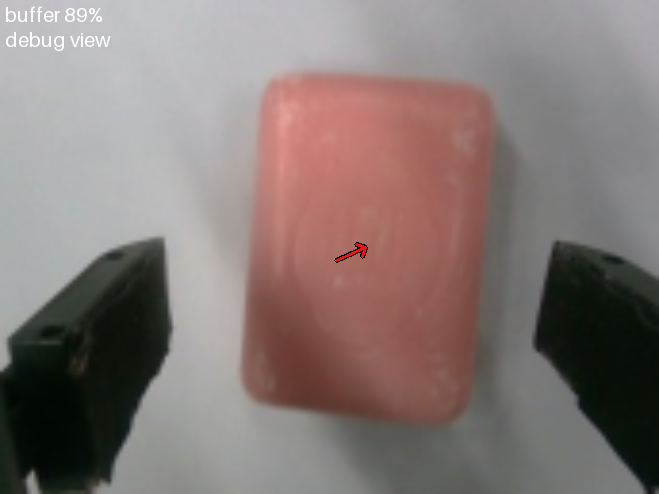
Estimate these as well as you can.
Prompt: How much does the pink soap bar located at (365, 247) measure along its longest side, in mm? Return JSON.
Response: {"answer_mm": 76}

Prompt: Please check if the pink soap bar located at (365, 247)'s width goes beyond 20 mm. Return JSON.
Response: {"answer": true}

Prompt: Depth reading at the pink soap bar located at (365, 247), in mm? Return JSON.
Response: {"answer_mm": 111}

